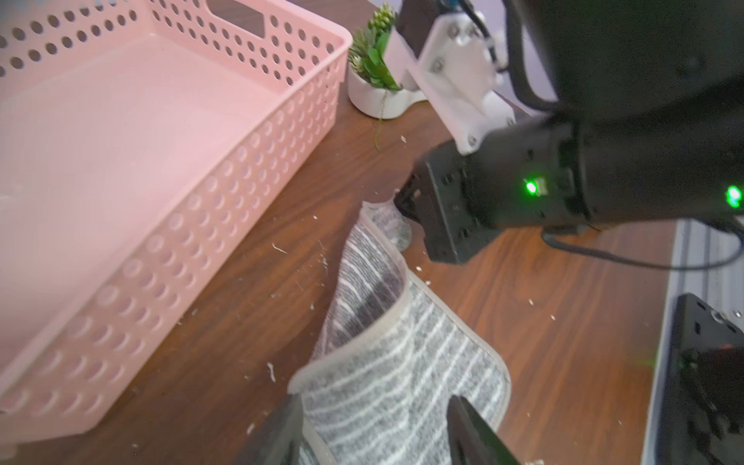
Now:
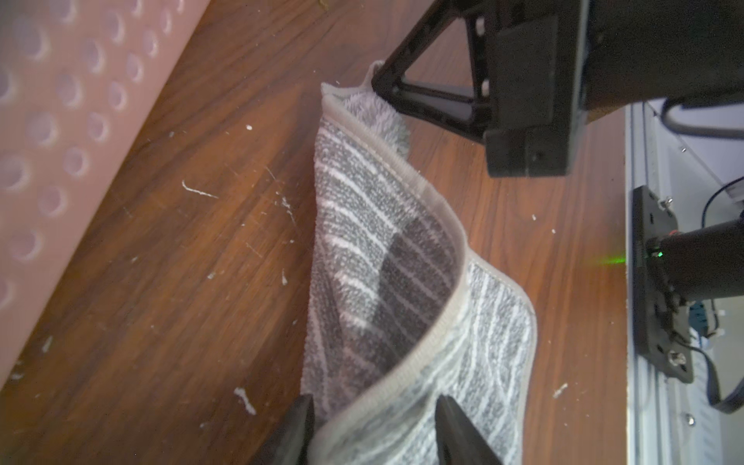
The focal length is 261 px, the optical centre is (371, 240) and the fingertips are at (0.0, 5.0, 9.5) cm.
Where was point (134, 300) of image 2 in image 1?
[234, 300]
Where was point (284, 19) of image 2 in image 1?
[351, 157]
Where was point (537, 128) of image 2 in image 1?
[439, 239]
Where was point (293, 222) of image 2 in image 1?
[326, 273]
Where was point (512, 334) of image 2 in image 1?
[481, 392]
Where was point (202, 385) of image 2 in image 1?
[252, 354]
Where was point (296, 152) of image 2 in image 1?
[338, 233]
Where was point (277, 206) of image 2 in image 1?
[319, 263]
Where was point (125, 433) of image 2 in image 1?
[210, 367]
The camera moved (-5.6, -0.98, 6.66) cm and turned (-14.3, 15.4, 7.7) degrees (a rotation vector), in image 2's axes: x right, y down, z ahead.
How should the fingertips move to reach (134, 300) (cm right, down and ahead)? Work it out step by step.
Match in image 1: (234, 300)
Lens distortion: small, but non-square pixels can throw off triangulation
Depth by eye ≈ 10.4 cm
Right of the camera = (x − centre x) × depth ÷ focal length = (134 − 371) × 10.4 ÷ 261 = -9.4 cm
Down from the camera = (y − centre y) × depth ÷ focal length = (300 − 240) × 10.4 ÷ 261 = 2.4 cm
Offset = (right, down, depth) − fingertips = (-9.4, 2.4, 10.4) − (0.0, 5.0, 9.5) = (-9.4, -2.6, 0.9) cm
If I closed now, would that point be between the fingertips? no
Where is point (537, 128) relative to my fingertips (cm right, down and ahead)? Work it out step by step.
Match in image 1: (439, 239)
Lens distortion: small
Corrected for the turn = (439, 239) rotated by (14.3, -15.4, -7.7) degrees = (363, 169)
Parallax in x = 363 − 537 = -174 px
Pixels from centre = 363 − 371 = -8 px
Depth = (focal length × move right − pixels from centre × move ahead) ÷ parallax = (261 × (-5.6) − (-8) × 6.66) ÷ (-174) = (-1461.6 − (-53.28)) ÷ (-174) = -1408.32 ÷ (-174) = 8.1 cm
Right of the camera ≈ 5.2 cm
Down from the camera ≈ -3.3 cm
Offset = (right, down, depth) − fingertips = (5.2, -3.3, 8.1) − (0.0, 5.0, 9.5) = (5.2, -8.3, -1.4) cm
If I closed now, would that point be between the fingertips? no
